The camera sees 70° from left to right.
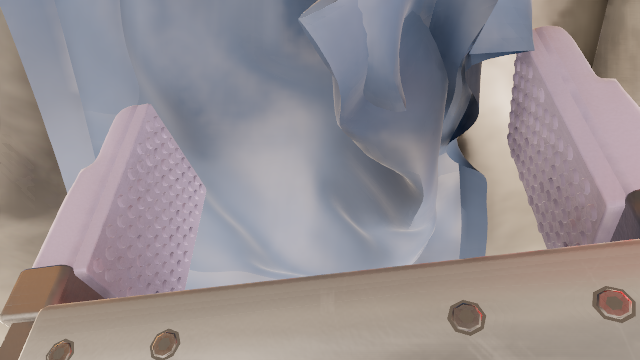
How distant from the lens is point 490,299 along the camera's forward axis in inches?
2.41

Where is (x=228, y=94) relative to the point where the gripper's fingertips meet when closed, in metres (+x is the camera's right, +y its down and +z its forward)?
(-0.032, -0.010, 0.010)

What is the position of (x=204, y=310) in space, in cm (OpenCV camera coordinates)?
(-1.8, 2.0, 7.0)

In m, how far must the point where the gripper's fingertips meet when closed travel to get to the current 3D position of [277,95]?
0.02

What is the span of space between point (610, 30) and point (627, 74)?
0.01 metres

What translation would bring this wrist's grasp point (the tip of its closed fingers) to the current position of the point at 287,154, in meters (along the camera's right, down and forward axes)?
(-0.016, 0.007, 0.030)

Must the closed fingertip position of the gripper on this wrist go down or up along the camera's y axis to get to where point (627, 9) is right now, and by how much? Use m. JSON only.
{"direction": "up", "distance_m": 0.028}

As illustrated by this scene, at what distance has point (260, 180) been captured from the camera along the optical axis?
16.5cm

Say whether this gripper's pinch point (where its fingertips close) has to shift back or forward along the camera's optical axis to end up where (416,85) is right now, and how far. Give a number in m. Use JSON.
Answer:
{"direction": "back", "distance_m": 0.025}

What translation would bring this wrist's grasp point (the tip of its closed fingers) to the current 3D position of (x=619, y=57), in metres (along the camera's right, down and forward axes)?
(0.078, -0.018, -0.003)

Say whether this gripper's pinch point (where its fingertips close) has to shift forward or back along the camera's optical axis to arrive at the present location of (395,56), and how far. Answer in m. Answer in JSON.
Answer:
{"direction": "back", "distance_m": 0.041}

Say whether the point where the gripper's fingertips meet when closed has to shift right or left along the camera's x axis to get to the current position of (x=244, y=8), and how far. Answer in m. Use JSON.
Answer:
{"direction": "left", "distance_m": 0.024}

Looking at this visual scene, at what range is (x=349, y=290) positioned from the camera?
6.7 cm

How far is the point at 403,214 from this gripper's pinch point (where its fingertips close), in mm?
35

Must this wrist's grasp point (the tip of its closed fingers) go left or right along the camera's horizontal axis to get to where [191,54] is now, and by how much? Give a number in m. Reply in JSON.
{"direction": "left", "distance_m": 0.041}

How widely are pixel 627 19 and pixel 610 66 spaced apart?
16 mm

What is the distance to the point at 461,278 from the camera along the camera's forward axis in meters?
0.06

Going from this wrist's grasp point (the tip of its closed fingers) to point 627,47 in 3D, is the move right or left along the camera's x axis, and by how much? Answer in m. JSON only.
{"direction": "right", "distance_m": 0.077}

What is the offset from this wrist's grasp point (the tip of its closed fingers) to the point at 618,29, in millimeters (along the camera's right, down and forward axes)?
(77, -25, -5)

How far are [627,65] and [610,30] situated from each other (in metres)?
0.01
